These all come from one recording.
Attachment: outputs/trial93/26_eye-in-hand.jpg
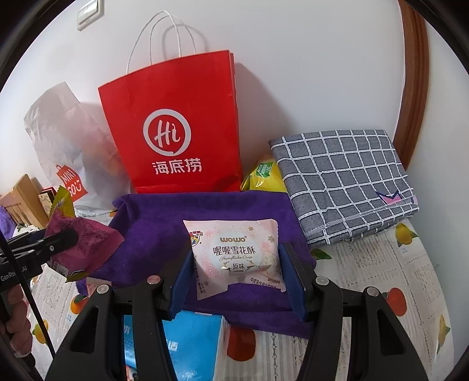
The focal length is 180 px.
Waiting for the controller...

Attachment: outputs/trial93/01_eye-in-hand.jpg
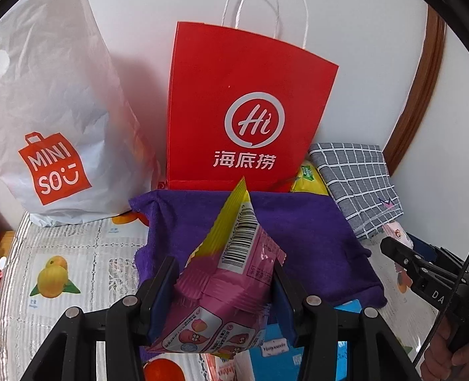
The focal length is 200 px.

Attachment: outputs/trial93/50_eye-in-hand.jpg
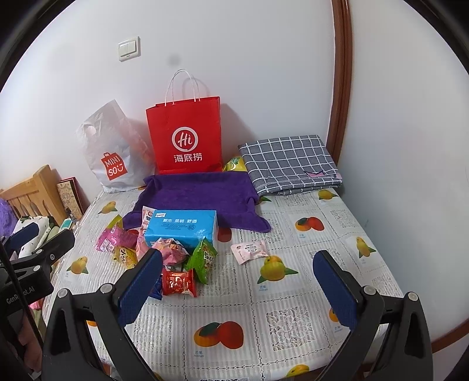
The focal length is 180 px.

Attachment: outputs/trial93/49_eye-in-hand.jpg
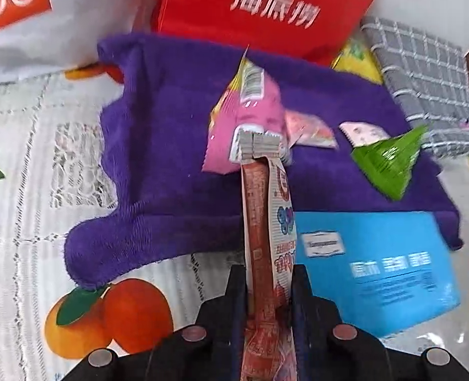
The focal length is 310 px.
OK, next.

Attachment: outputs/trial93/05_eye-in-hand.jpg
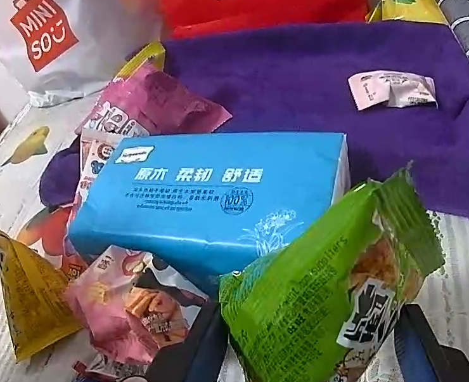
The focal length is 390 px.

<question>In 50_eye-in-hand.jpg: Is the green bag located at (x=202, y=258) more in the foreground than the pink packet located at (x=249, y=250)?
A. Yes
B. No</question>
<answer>A. Yes</answer>
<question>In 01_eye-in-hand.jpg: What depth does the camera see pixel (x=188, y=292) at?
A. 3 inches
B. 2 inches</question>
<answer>A. 3 inches</answer>
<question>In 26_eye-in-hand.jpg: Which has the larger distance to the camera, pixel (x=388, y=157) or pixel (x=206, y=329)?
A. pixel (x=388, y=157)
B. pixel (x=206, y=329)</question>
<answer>A. pixel (x=388, y=157)</answer>
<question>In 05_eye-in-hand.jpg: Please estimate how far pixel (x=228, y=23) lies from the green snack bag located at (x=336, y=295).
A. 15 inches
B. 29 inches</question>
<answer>A. 15 inches</answer>
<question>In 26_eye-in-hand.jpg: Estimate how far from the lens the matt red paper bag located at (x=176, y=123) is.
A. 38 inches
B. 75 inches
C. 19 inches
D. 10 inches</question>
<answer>D. 10 inches</answer>
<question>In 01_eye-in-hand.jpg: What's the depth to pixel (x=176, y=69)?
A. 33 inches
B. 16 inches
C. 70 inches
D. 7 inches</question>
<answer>D. 7 inches</answer>
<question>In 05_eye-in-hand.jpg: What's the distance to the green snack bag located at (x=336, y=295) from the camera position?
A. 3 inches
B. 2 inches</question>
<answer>A. 3 inches</answer>
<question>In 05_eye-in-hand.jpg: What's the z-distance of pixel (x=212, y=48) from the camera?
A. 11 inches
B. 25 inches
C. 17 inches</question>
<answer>C. 17 inches</answer>
